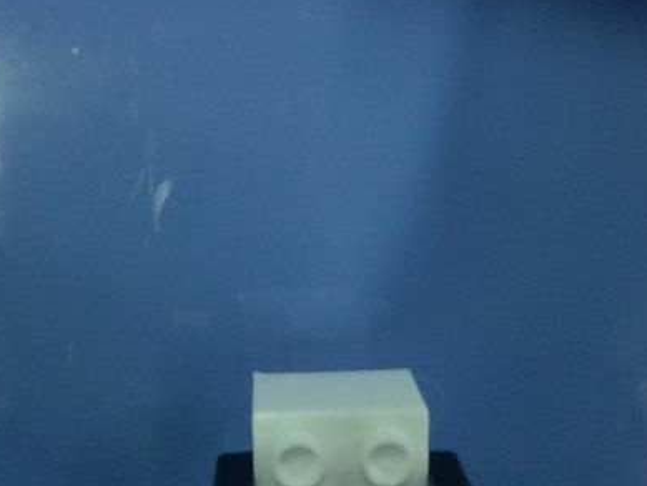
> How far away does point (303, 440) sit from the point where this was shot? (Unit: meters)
0.140 m
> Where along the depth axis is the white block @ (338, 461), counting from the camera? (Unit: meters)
0.140 m
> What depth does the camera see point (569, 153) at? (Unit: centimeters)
17.8 cm
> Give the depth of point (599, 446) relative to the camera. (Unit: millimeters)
195 mm
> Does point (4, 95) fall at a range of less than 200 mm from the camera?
Yes
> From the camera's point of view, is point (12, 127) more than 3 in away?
Yes
